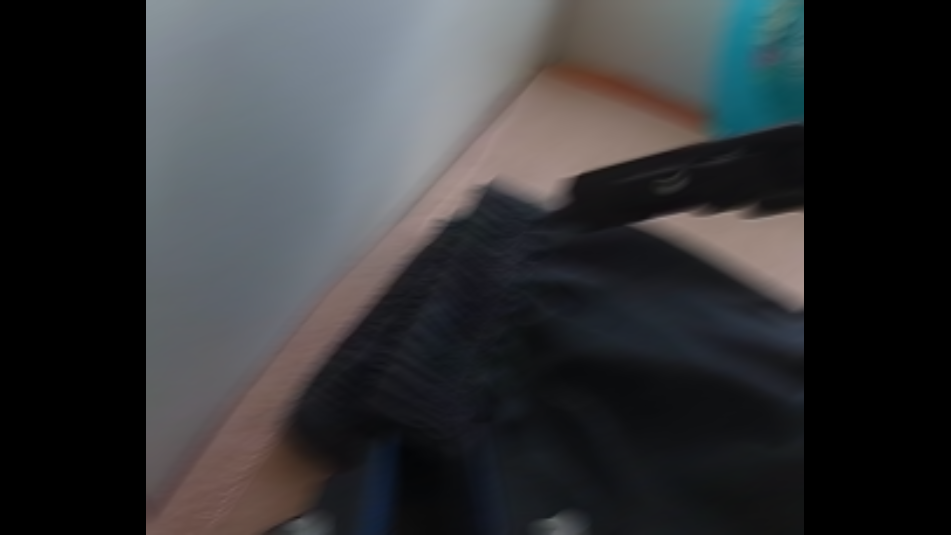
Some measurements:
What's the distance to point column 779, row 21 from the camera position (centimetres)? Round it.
Depth: 32 cm.
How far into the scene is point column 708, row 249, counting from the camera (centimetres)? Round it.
Somewhere near 26 cm.
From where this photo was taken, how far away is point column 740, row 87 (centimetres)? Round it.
Point column 740, row 87 sits about 38 cm away.
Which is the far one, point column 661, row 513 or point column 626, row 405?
That's point column 626, row 405.
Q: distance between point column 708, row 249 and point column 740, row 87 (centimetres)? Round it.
I'd say 23 cm.
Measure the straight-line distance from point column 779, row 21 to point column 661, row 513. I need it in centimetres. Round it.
40 cm
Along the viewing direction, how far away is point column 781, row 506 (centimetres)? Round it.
Its depth is about 13 cm.
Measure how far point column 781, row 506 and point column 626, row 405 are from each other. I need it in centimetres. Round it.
Close to 7 cm.
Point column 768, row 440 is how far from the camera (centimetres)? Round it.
The camera is 14 cm from point column 768, row 440.
